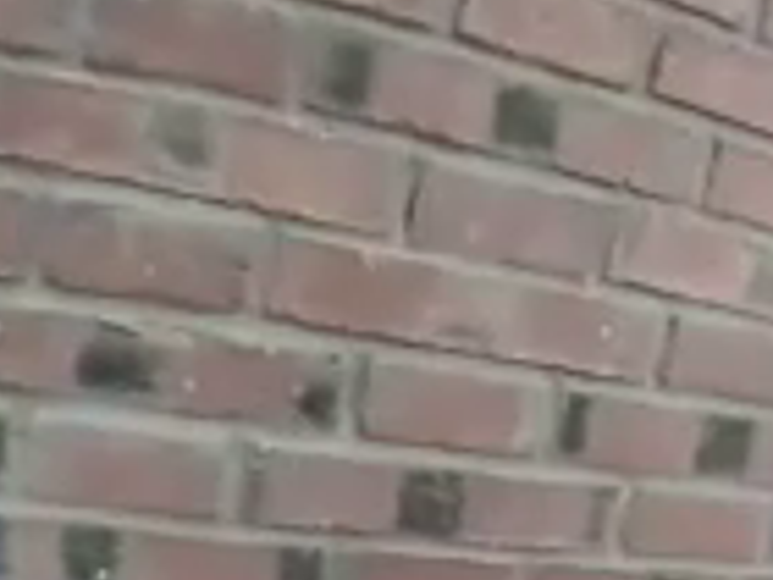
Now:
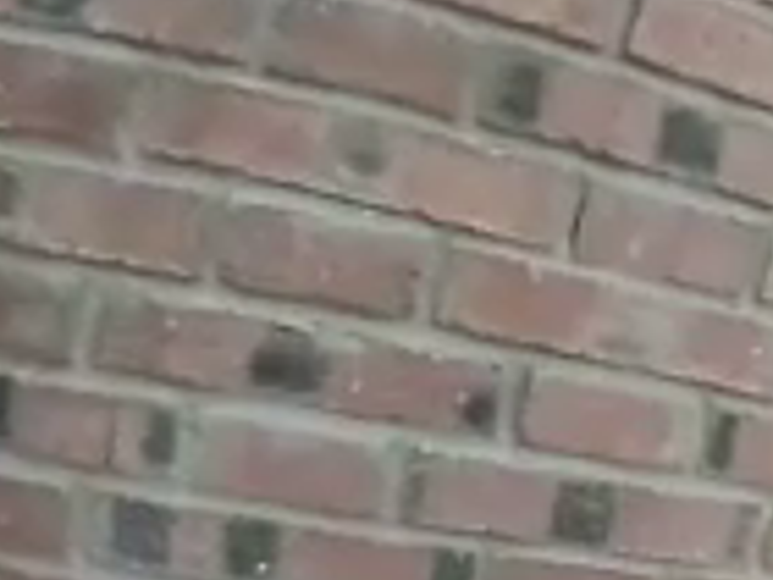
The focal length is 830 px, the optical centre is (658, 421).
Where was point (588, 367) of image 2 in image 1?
[429, 353]
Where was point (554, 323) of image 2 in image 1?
[392, 309]
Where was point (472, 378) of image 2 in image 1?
[308, 369]
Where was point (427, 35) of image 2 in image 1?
[250, 19]
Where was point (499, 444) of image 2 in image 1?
[340, 436]
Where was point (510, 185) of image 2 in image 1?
[340, 168]
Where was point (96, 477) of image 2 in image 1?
out of view
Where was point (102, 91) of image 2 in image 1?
out of view
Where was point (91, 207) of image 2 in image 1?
out of view
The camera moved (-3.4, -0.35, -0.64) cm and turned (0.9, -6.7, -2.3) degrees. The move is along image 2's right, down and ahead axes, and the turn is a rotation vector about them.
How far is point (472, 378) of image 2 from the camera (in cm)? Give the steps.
Match in image 1: (308, 369)
Lens distortion: too large to triangulate
Depth by eye ≈ 47.3 cm
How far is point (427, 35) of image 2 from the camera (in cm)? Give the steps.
Match in image 1: (250, 19)
Lens distortion: too large to triangulate
Depth by eye ≈ 41.7 cm
